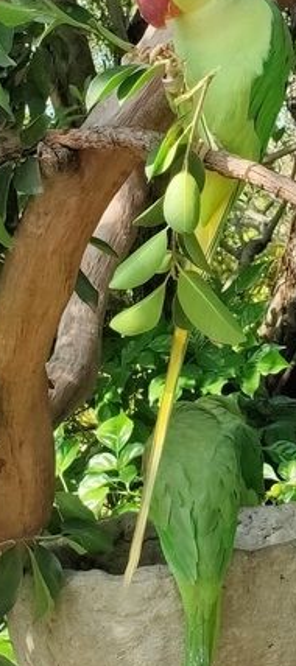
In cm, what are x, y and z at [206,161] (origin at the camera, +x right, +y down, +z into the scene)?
(3, -9, 66)

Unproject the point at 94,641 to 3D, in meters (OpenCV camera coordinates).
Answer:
(-0.04, 0.22, 0.93)

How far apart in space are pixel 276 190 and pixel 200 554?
0.33 metres

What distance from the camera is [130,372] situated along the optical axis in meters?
1.77

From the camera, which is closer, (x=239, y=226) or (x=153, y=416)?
(x=153, y=416)

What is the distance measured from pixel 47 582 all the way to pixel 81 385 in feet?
0.77

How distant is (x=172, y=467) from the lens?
2.89 ft

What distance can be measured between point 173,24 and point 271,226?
5.00ft

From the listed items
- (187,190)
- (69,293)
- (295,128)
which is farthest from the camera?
(295,128)

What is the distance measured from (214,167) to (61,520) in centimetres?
45

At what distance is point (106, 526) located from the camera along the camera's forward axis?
108 centimetres

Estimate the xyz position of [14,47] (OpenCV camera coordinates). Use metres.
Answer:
(-0.10, -0.21, 0.93)

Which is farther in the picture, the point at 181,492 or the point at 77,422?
the point at 77,422

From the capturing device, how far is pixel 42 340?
866 mm

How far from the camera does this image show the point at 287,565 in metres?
0.91

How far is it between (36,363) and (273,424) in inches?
39.7

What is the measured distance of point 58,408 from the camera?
1.12m

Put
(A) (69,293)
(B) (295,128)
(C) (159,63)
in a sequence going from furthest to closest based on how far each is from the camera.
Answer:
1. (B) (295,128)
2. (A) (69,293)
3. (C) (159,63)

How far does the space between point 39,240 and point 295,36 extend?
1.23 metres

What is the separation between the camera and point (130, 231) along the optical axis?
113 cm

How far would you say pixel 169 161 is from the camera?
63 cm

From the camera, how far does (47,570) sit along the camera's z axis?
944mm

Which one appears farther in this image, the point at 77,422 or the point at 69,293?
the point at 77,422
